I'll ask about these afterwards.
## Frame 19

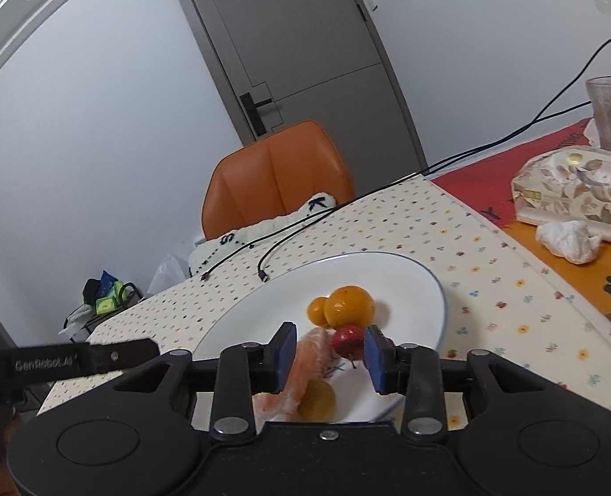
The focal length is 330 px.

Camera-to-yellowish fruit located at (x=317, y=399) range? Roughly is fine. Approx. 7 inches.
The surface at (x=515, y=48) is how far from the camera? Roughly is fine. Approx. 25 inches.
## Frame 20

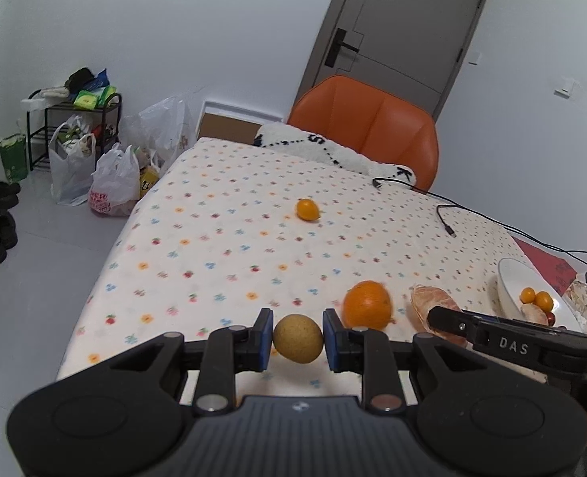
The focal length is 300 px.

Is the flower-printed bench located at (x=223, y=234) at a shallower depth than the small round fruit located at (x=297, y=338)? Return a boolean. False
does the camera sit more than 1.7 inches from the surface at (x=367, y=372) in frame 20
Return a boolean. True
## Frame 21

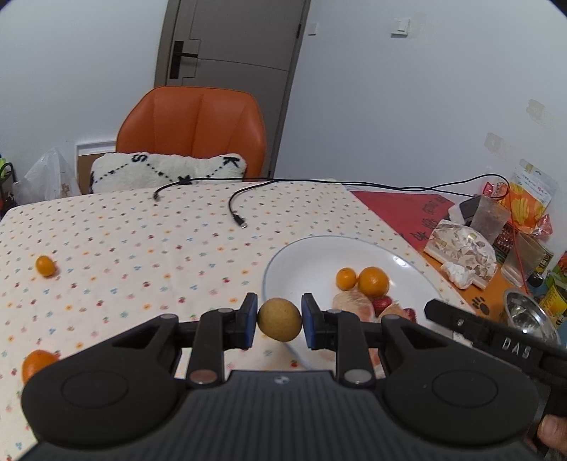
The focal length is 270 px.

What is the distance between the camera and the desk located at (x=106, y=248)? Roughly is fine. Approx. 11 inches.
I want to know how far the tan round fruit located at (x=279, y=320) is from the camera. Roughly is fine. Approx. 5 inches.
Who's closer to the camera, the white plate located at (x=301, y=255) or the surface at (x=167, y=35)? The white plate located at (x=301, y=255).
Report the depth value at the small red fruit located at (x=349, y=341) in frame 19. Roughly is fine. Approx. 9 inches.
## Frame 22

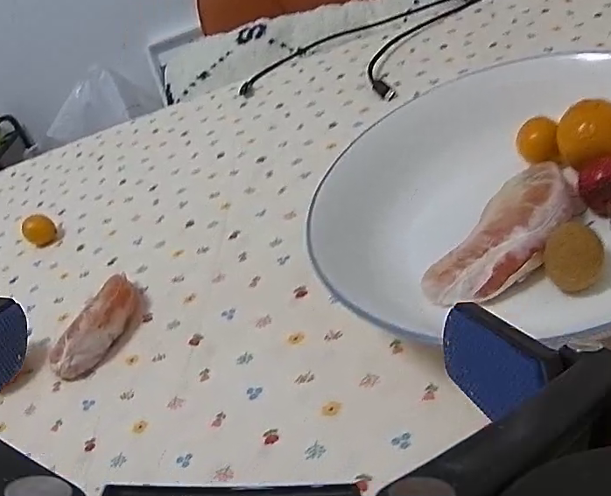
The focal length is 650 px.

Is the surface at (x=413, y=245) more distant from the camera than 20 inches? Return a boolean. False
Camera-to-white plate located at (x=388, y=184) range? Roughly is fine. Approx. 13 inches.
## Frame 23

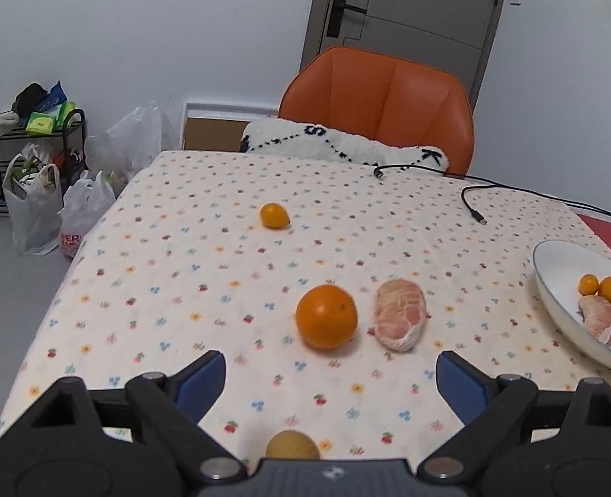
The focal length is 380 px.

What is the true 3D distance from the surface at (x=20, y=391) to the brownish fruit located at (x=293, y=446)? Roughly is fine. Approx. 7 inches.
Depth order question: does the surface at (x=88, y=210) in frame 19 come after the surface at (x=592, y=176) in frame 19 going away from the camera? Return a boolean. True
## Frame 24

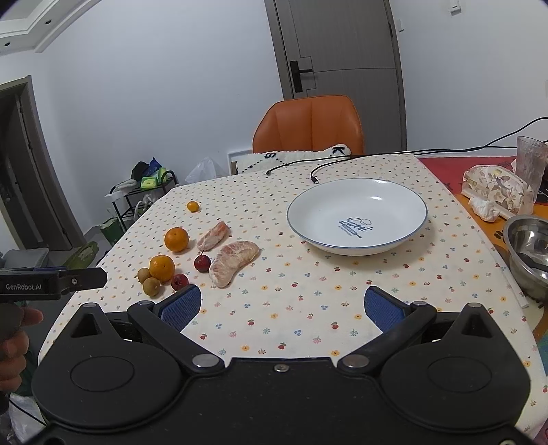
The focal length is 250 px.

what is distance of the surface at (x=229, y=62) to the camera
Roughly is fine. Approx. 61 inches.
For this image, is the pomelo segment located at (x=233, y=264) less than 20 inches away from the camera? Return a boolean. True
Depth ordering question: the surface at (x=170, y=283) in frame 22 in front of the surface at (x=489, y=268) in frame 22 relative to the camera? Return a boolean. False
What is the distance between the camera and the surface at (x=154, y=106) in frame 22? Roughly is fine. Approx. 70 inches.
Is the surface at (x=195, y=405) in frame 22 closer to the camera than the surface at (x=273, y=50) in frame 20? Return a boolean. True
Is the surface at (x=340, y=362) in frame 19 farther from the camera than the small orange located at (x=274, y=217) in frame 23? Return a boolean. False
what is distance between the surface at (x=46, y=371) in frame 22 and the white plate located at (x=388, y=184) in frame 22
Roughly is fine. Approx. 8 inches.
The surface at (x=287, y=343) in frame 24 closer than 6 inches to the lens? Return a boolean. False
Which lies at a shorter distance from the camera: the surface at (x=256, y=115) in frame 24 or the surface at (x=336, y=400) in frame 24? The surface at (x=336, y=400) in frame 24.
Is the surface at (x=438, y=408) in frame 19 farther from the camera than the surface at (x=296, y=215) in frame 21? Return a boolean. False
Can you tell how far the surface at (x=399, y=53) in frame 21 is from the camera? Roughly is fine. Approx. 32 inches.
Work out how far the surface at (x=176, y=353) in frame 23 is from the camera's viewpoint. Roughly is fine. Approx. 9 inches.
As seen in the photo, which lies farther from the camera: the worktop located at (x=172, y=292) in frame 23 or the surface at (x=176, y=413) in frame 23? The worktop located at (x=172, y=292) in frame 23.
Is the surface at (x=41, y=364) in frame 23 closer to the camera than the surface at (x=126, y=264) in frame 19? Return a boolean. True
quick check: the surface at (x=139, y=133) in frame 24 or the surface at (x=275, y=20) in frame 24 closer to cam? The surface at (x=275, y=20) in frame 24.
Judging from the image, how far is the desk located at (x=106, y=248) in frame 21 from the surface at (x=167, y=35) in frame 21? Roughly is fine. Approx. 57 inches.
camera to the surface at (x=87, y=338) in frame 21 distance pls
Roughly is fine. Approx. 7 inches.
